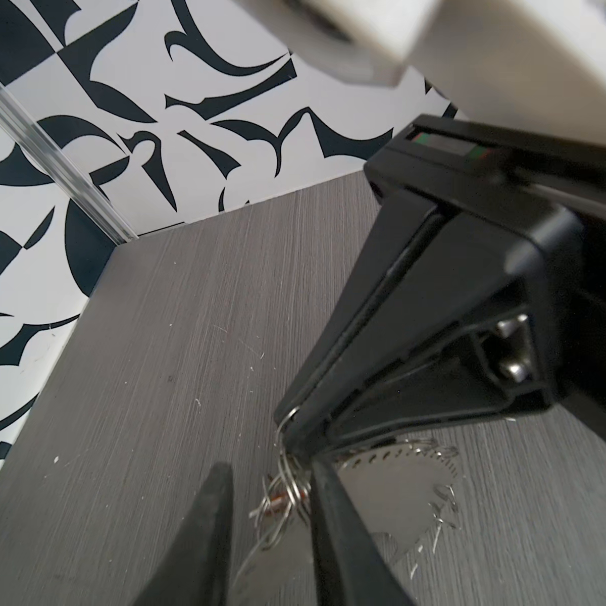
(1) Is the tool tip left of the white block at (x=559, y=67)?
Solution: Yes.
